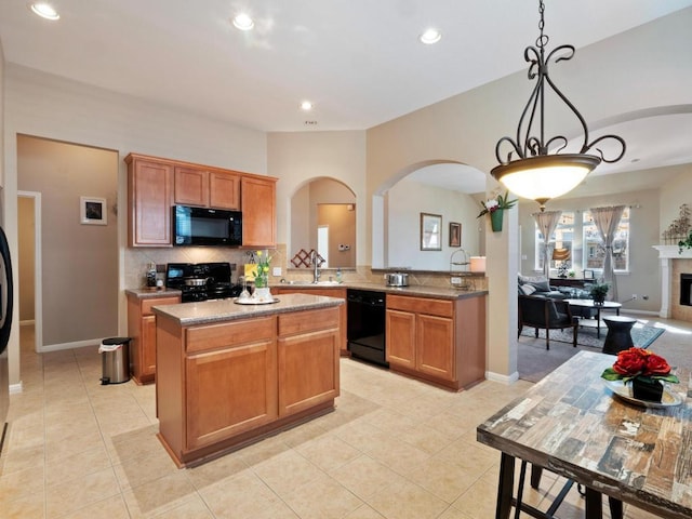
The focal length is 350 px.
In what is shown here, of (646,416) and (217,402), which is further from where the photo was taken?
(217,402)

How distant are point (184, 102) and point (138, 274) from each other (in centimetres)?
210

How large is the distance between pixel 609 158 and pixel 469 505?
26.1 ft

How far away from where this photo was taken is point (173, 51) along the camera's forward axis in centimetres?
306

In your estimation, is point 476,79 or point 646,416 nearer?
point 646,416

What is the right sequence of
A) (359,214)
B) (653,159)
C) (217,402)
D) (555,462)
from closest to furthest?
(555,462), (217,402), (359,214), (653,159)

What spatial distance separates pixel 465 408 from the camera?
119 inches

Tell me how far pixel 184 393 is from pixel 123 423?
108 cm

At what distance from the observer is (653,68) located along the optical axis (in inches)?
105

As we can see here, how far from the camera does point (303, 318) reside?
8.87 ft

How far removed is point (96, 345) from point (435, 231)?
23.0 feet

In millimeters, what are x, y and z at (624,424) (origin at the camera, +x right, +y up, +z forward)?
(1005, -595, 1252)

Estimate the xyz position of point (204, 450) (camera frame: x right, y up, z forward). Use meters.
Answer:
(-0.92, -1.24, 2.26)

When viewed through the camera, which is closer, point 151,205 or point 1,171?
point 1,171

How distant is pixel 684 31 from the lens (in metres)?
2.53

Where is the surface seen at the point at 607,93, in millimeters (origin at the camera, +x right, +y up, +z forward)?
(2173, 1381, 2885)

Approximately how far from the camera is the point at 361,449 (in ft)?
7.84

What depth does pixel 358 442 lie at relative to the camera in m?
2.47

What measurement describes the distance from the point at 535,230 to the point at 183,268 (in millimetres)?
9078

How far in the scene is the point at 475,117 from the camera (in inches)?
148

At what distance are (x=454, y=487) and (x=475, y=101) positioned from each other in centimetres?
359

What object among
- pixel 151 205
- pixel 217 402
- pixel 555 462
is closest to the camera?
pixel 555 462

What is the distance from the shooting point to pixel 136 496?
1.91 meters
